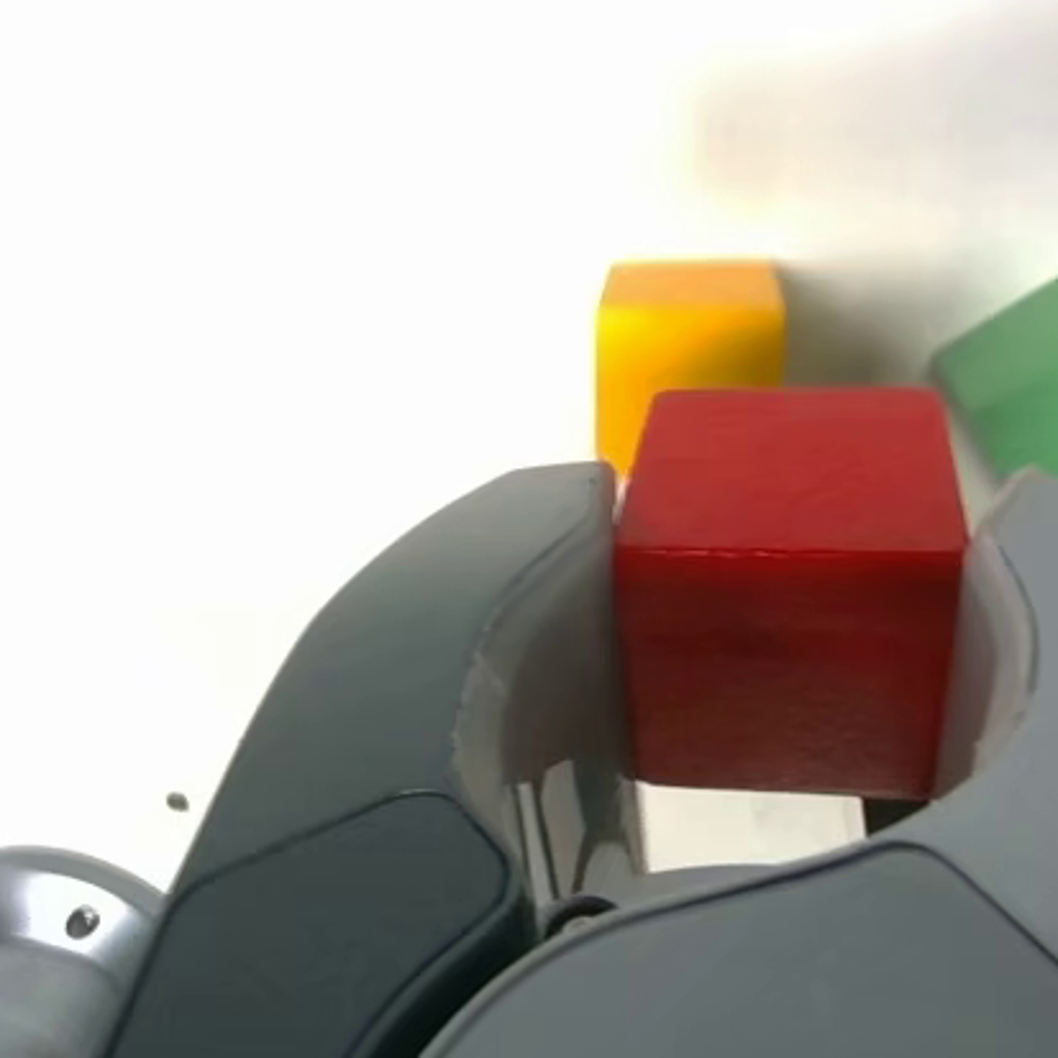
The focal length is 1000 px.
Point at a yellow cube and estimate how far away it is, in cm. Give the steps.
Pixel: (680, 324)
Endpoints: (598, 367), (782, 367)
Size in pixels = 782 - 598 = 184 px
Physical size ≈ 3.8 cm
Depth = focal length * physical size / size in pixels = 1000 * 3.8 / 184 = 20.7 cm
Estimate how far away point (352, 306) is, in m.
0.250
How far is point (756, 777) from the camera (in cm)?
12.2
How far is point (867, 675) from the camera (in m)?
0.111
